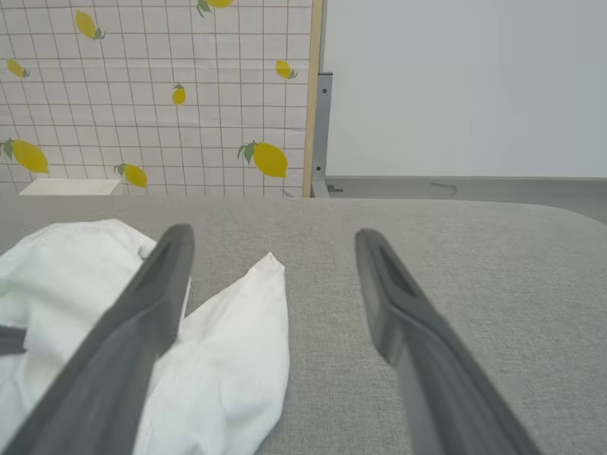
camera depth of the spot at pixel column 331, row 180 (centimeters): 117
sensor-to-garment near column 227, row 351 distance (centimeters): 24
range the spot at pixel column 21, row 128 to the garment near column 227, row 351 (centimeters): 91
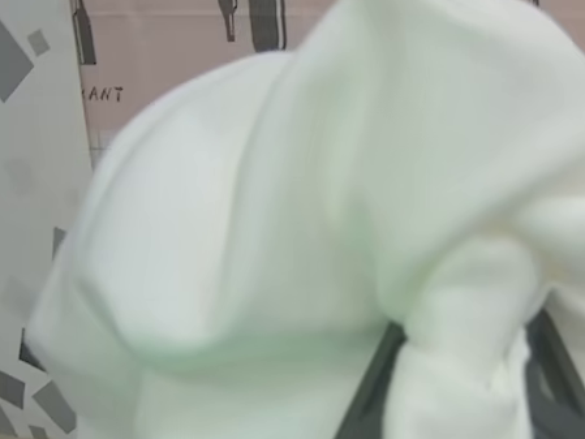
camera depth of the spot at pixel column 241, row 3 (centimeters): 80
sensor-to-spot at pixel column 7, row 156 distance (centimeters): 100
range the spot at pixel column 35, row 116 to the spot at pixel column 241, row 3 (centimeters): 34
